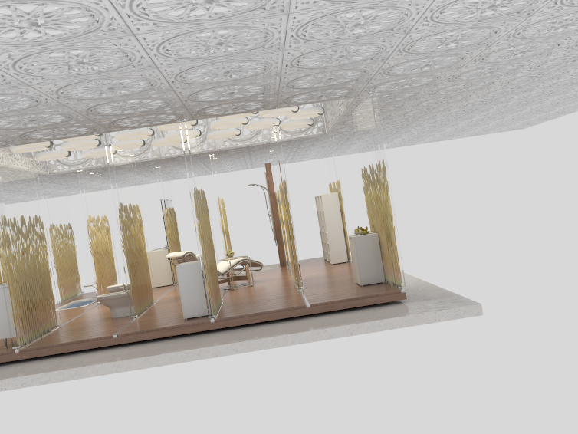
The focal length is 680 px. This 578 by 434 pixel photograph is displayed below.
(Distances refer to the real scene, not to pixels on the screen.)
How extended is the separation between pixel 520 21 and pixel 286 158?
13.5 metres

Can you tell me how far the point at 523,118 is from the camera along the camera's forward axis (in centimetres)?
1856

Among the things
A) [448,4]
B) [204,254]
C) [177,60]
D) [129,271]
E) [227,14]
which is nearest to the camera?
[227,14]

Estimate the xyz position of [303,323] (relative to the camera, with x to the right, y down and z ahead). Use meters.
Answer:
(0.18, 1.32, 8.36)

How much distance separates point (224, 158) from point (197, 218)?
856 cm

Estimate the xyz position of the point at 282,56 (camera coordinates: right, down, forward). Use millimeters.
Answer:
(-65, -1624, 6885)

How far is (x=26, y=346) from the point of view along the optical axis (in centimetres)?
881

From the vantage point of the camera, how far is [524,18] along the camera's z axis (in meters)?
6.77

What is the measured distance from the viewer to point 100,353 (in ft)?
27.6

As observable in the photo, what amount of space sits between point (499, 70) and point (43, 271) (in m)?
7.26

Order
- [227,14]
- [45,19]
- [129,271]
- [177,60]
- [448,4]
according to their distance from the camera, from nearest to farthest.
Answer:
[45,19], [227,14], [448,4], [177,60], [129,271]

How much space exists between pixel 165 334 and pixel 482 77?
598cm

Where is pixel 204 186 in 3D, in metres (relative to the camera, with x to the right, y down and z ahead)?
(-1.26, -0.45, 10.14)

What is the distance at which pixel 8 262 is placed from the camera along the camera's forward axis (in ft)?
28.5

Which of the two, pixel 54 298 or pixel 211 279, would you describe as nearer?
pixel 211 279

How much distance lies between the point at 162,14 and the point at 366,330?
4385 millimetres

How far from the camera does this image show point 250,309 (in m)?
9.17

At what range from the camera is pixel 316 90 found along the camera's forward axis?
30.3 ft

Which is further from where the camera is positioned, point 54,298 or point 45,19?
point 54,298

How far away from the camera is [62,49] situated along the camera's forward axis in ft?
18.0

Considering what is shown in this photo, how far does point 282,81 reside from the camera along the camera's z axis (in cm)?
822

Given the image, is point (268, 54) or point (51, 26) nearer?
point (51, 26)

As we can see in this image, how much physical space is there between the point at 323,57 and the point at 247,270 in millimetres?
6094
